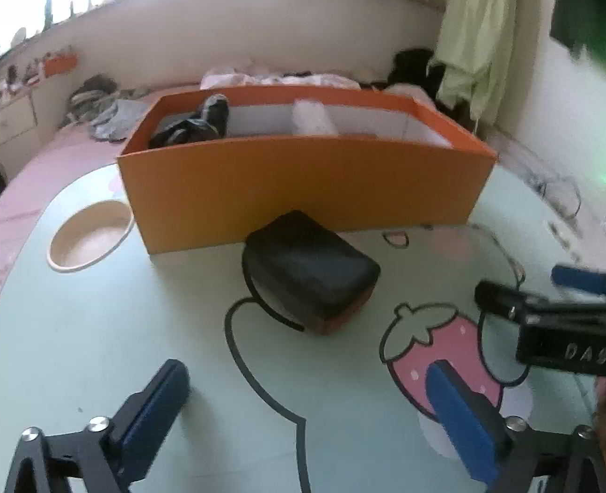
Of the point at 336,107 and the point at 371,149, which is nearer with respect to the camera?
the point at 371,149

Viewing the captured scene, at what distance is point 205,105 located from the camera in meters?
0.188

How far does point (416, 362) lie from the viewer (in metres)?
0.118

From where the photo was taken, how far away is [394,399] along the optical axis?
4.12 inches

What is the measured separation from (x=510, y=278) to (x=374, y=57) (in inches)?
54.11

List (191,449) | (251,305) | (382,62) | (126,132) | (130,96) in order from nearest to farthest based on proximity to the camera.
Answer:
(191,449), (251,305), (126,132), (130,96), (382,62)

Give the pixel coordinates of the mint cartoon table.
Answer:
(73, 360)

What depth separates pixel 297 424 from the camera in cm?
9.6

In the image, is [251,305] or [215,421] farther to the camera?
[251,305]

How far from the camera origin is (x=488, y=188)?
0.869 ft

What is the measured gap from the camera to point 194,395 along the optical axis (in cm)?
10.1

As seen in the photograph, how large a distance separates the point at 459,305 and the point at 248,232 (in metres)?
0.128

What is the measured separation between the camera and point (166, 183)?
0.405 feet

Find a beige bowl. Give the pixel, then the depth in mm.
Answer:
(91,240), 174 mm

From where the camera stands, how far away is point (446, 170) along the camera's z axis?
0.522 ft

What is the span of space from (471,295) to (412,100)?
0.198 meters

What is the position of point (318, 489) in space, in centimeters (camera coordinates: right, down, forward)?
(0.5, 8.6, 7.7)

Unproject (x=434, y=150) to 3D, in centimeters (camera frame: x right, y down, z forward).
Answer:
(7.3, -5.6, 14.5)

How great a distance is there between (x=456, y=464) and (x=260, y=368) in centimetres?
9.6

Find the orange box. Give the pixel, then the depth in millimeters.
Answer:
(308, 190), 148 millimeters
